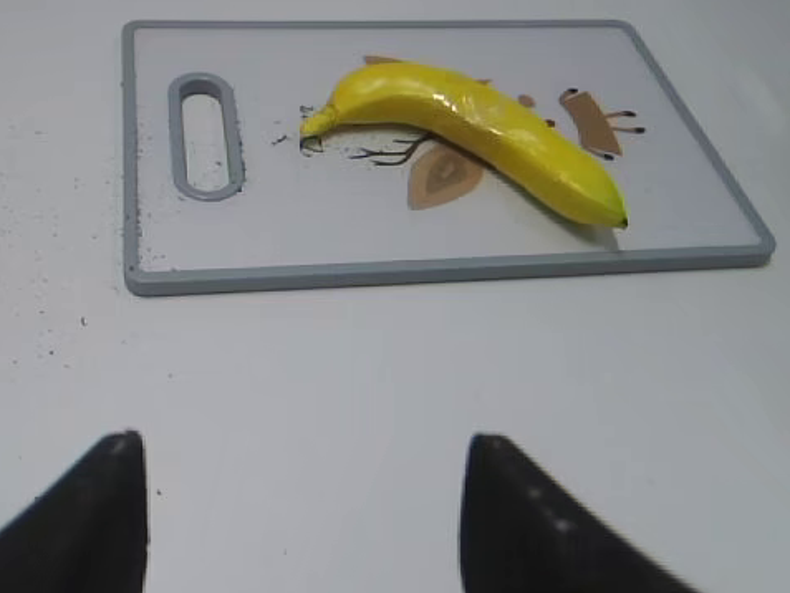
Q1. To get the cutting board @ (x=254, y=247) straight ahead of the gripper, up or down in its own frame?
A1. down

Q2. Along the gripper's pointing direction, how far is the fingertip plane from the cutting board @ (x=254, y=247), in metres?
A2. 0.314 m

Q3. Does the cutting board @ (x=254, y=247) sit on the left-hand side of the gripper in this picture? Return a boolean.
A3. true

